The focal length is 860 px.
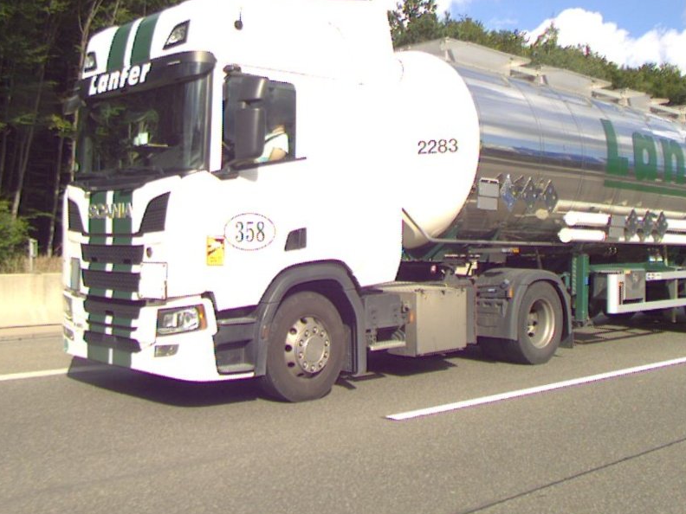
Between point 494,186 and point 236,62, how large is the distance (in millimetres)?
3765

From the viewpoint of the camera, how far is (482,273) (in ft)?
37.9

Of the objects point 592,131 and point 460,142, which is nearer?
point 460,142

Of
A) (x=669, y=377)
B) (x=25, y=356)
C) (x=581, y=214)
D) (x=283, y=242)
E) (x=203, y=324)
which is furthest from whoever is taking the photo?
(x=581, y=214)

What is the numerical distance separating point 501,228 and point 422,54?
228 cm

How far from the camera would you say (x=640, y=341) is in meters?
12.5

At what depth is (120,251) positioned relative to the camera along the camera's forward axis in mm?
8406

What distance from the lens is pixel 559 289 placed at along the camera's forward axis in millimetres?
10677

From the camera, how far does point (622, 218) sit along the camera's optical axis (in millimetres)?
11851

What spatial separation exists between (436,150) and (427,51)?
129 cm

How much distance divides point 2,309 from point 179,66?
634 cm

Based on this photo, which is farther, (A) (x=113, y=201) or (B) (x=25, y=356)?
(B) (x=25, y=356)

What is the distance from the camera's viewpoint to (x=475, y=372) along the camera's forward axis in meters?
9.49

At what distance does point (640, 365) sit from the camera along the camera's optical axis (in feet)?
33.8

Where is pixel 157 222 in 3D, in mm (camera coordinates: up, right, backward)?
(307, -1727, -7844)

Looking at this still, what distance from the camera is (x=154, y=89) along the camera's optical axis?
316 inches

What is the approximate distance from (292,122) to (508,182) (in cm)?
351

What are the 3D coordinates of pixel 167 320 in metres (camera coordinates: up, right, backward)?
(-0.56, -1.62, -7.79)

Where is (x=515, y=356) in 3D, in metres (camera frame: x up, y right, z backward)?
(-1.17, 2.10, -10.83)

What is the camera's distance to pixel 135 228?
8.18 m

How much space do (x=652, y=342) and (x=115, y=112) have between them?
8136 mm

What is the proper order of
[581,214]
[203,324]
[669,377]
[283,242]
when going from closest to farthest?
[203,324] < [283,242] < [669,377] < [581,214]

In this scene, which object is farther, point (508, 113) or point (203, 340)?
point (508, 113)
